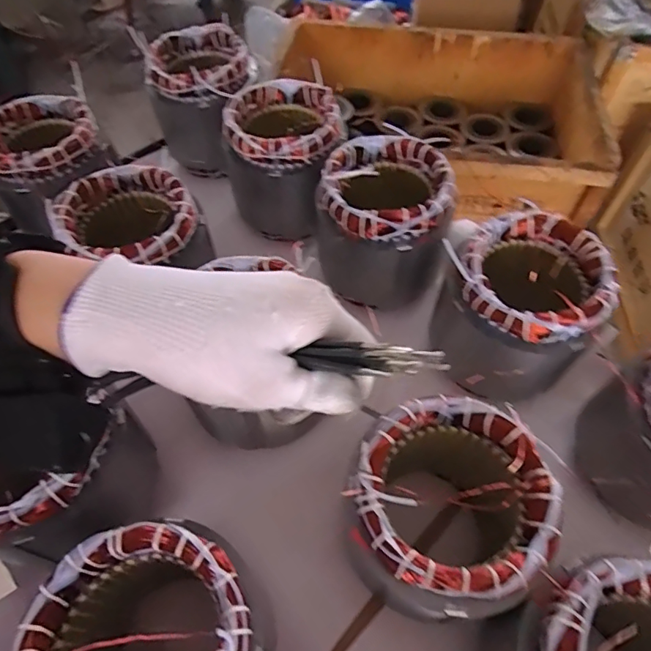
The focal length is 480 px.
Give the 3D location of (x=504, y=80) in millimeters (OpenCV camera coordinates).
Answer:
(576, -788, 1566)

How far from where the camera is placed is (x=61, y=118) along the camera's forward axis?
0.635 m

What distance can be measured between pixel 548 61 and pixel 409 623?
1.657 meters

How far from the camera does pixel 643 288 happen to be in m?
1.482

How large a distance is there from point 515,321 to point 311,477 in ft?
0.839

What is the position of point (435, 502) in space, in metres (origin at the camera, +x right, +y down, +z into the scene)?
(0.111, 0.179, 0.485)

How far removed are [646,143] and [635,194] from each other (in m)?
0.151

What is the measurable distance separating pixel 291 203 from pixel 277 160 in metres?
0.063

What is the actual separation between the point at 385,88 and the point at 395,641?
61.06 inches

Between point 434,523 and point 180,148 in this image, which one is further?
point 180,148

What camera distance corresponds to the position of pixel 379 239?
511 millimetres

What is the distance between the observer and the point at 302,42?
1.402m

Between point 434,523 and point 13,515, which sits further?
point 434,523

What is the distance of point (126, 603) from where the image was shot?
41.1 centimetres

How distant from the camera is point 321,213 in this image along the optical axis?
547 mm

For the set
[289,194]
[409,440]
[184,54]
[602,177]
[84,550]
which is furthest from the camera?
[602,177]

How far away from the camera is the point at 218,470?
517 mm

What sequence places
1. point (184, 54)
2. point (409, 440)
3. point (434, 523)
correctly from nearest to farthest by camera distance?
1. point (409, 440)
2. point (434, 523)
3. point (184, 54)

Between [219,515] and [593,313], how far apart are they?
0.411 m

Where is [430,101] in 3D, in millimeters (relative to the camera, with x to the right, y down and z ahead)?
(353, -751, 1630)

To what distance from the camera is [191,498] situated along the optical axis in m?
0.509

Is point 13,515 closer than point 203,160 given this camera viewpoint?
Yes

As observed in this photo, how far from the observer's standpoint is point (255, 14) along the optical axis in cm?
205.2
